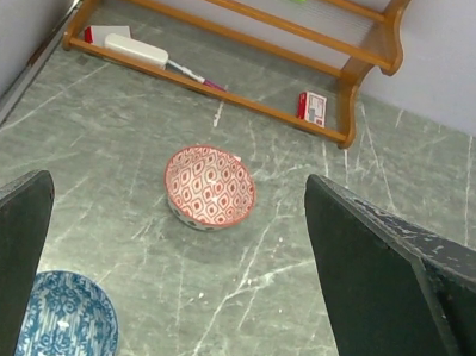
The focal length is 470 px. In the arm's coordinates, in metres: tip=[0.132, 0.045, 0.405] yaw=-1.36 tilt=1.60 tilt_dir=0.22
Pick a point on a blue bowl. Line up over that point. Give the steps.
Blue bowl: at (67, 345)
Going straight down, the gripper lands: below the image
Offset right in the image ≈ -0.004 m
Offset up in the image ≈ 0.058 m
Image right, in the arm's axes = (cos(yaw), sin(yaw)) = (cos(-1.36), sin(-1.36)) = (0.209, -0.978)
Image up, in the arm's axes = (-sin(yaw), cos(yaw)) = (0.978, 0.209)
Move = offset right * image right + offset up * image up = -0.004 * (0.209, -0.978) + 0.058 * (0.978, 0.209) = (0.056, 0.016) m
New position = tip + move = (0.132, 0.045) + (0.056, 0.016) = (0.188, 0.061) m
Length of the move = sqrt(0.056^2 + 0.016^2) = 0.058 m
Already lined up (within 0.02 m)? 0.058 >= 0.02, so no
